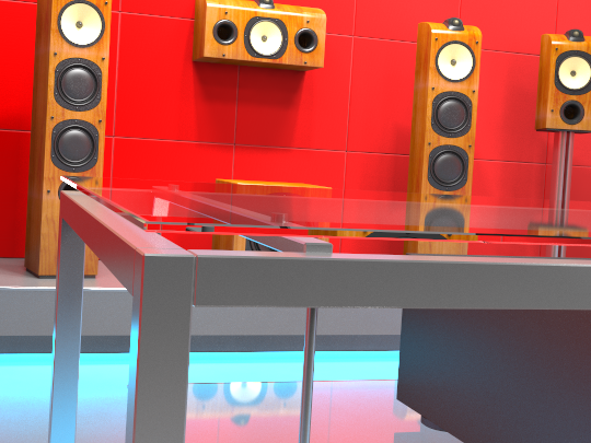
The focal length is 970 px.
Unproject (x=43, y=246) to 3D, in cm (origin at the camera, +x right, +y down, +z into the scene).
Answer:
(-86, 8, 332)

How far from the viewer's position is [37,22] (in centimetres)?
344

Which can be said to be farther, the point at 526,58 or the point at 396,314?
the point at 526,58

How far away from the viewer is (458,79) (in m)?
4.00

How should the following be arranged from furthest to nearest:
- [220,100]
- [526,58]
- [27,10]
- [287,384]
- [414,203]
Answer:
[526,58], [220,100], [27,10], [287,384], [414,203]

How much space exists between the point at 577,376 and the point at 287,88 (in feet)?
11.6

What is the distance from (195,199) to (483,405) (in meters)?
0.29

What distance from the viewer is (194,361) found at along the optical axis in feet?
10.9

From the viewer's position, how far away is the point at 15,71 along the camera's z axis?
12.4 ft

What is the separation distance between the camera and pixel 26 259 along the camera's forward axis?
137 inches

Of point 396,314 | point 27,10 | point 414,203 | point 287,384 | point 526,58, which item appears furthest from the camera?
point 526,58

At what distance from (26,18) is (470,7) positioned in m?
1.92

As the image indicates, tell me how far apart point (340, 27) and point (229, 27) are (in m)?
0.58

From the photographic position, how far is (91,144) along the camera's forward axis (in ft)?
11.0

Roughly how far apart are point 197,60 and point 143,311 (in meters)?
3.58

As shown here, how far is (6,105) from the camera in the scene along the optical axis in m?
3.78

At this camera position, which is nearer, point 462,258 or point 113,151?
point 462,258

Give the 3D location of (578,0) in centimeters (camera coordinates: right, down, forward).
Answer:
(133, -104, 450)

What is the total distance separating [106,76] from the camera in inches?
132

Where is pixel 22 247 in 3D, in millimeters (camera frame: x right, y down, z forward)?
(-1072, 102, 3844)

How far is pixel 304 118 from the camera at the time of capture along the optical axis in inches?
163

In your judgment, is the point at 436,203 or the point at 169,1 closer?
the point at 436,203

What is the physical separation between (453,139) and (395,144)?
0.53 m
